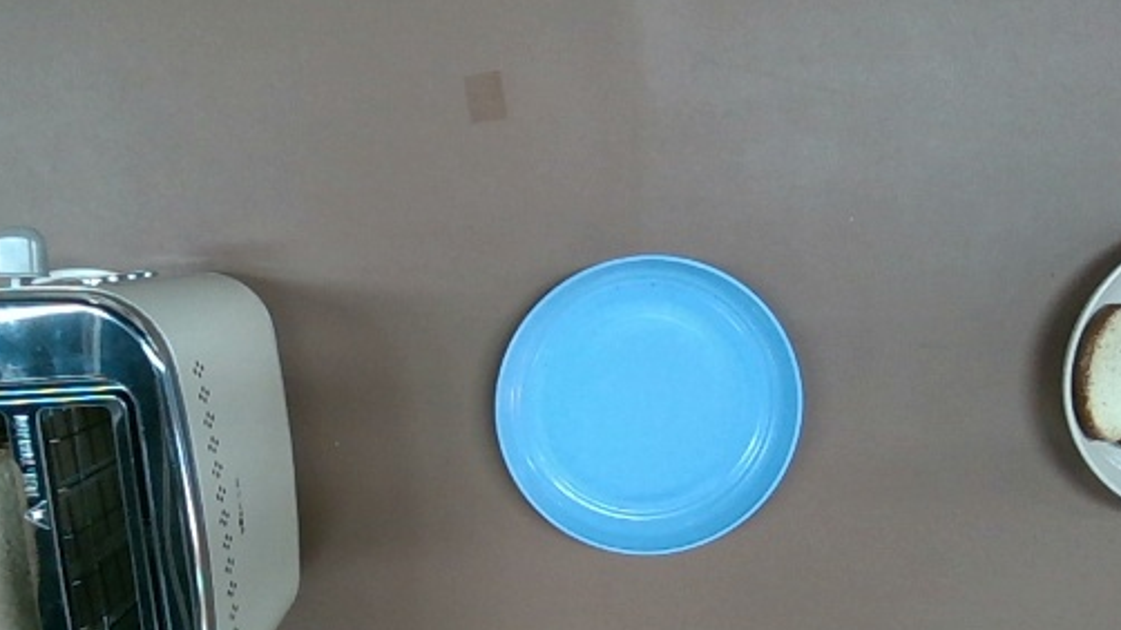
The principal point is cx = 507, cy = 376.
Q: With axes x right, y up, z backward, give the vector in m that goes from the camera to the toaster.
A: -0.176, -0.005, -0.404
